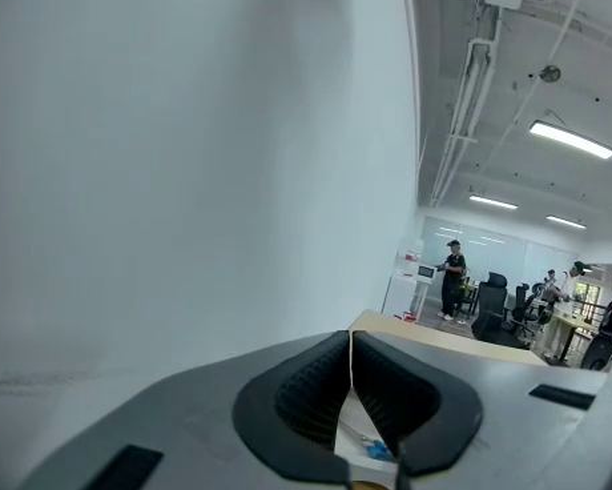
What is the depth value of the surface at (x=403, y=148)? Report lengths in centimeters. Looks like 104.2 centimeters.
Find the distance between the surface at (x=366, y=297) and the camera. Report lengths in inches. About 41.4 inches.
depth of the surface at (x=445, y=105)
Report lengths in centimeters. Around 212.0 centimeters.
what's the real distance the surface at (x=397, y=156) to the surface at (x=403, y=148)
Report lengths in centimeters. Just about 21.3 centimeters.
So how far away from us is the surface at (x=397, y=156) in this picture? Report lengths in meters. I'd estimate 0.914 meters.
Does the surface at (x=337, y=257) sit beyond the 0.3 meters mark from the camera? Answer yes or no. yes
